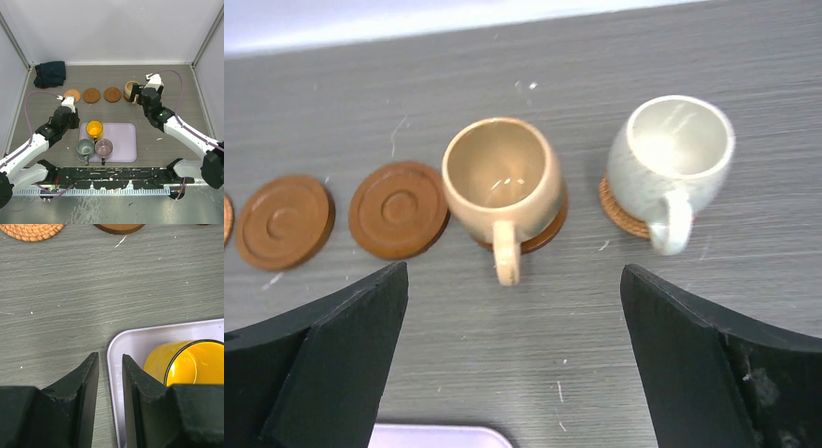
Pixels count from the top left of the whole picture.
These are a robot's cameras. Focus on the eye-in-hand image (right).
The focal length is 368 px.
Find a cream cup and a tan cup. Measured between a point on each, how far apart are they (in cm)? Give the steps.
Cream cup: pixel (672, 149), depth ~ 33.3 cm
Tan cup: pixel (501, 178), depth ~ 35.9 cm
Difference across the image ~ 15.9 cm
Depth difference = 35.9 - 33.3 = 2.6 cm
Straight-line distance = sqrt(difference across the image**2 + depth difference**2) = sqrt(15.9**2 + 2.6**2) = 16.1 cm
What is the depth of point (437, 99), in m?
0.441
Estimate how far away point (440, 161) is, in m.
0.408
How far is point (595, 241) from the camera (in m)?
0.353
